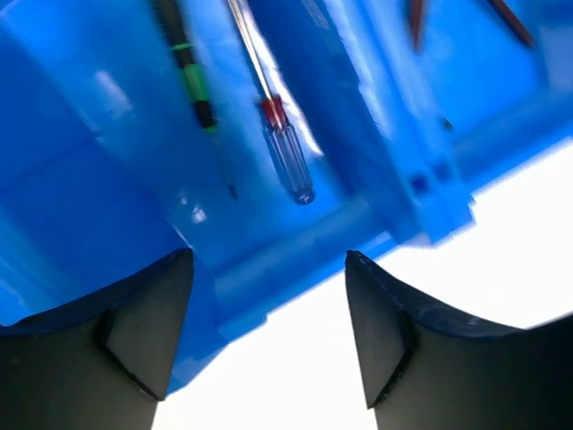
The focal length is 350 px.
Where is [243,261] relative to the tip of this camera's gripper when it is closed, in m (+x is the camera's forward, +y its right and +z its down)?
(0.116, -0.022, 0.015)

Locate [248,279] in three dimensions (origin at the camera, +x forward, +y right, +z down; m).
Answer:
(0.248, -0.022, 0.043)

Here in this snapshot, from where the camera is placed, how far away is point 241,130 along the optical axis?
0.228 meters

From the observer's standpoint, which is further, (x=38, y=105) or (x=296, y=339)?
(x=296, y=339)

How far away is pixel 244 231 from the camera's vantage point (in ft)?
0.845

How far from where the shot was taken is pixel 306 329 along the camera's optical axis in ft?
1.005

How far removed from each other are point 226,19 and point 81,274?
0.159m

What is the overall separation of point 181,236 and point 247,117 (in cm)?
9.5

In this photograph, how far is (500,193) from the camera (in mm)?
278

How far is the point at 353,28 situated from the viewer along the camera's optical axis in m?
0.115

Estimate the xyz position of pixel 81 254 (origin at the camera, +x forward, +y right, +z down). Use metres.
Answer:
(0.154, -0.088, 0.016)

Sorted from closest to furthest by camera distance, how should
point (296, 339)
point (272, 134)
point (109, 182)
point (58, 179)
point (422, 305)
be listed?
point (422, 305) < point (58, 179) < point (109, 182) < point (272, 134) < point (296, 339)

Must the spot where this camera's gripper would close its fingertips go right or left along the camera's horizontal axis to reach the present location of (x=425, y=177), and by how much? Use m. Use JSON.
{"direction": "right", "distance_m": 0.064}

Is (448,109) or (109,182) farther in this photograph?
(448,109)

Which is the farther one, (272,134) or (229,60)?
(272,134)

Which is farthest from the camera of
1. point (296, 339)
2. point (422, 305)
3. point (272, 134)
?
point (296, 339)

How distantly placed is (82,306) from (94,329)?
1.4 cm

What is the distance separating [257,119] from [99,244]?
0.120 metres

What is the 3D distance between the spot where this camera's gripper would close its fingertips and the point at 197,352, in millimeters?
94

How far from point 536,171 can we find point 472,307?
0.433 ft

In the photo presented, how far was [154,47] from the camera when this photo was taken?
202 millimetres

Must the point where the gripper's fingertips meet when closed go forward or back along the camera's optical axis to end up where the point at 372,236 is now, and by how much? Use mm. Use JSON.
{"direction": "forward", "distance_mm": 68}

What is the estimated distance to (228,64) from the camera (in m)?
0.212

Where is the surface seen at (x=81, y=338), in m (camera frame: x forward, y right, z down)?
(0.069, -0.039, 0.024)

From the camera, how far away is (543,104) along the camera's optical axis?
0.232 meters

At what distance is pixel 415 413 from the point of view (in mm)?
76

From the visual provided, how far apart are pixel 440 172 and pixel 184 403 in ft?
0.996
